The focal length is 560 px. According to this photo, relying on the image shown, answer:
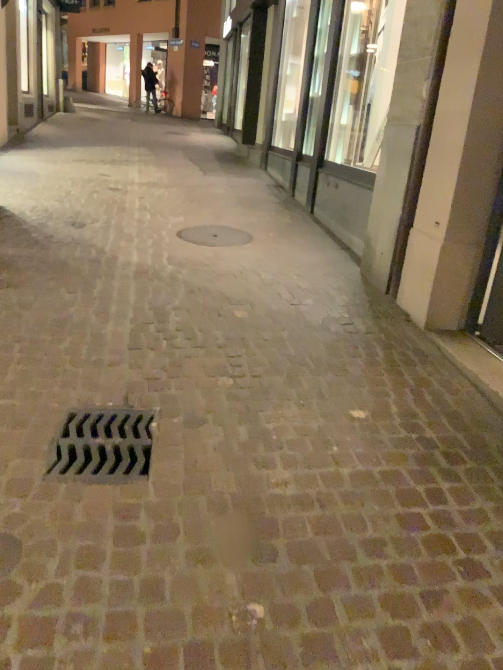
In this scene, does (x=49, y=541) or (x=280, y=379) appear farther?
(x=280, y=379)

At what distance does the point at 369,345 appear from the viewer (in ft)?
10.4

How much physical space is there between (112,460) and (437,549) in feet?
3.85

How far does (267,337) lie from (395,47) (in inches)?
95.2

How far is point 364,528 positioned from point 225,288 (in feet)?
7.55

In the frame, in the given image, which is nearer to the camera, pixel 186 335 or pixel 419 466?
pixel 419 466

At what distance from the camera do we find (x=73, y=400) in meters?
2.46

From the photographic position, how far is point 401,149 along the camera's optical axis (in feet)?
12.7

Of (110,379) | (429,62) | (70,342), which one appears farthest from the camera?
(429,62)

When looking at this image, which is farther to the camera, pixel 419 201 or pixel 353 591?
pixel 419 201

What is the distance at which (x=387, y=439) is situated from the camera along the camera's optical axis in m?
2.32

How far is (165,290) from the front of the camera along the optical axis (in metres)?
3.74

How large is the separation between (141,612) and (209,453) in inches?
29.5

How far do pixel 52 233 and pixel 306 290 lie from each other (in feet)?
7.38

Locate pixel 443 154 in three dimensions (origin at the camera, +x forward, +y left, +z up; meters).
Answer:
(3.35, -1.15, 1.03)

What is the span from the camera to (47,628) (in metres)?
1.43

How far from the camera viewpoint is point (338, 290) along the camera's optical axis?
3994mm

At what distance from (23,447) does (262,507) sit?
3.05ft

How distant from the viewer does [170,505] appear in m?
1.89

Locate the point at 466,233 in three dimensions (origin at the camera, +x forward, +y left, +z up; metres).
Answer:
(3.26, -1.26, 0.55)

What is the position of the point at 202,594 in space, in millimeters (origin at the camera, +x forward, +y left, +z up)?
(1561, 136, -742)

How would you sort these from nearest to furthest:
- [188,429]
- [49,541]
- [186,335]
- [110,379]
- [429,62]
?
[49,541] < [188,429] < [110,379] < [186,335] < [429,62]

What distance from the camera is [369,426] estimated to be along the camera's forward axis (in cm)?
241
